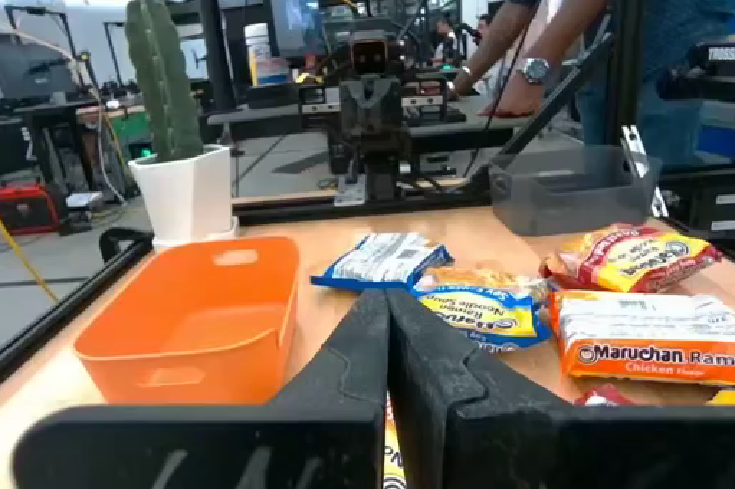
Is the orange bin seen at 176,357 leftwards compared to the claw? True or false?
true
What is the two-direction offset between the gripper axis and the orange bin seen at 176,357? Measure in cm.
left by 12, then down by 12
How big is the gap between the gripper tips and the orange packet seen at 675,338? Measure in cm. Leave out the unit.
29
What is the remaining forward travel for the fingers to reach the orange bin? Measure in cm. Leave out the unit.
15
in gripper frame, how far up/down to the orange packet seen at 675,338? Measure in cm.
down by 12
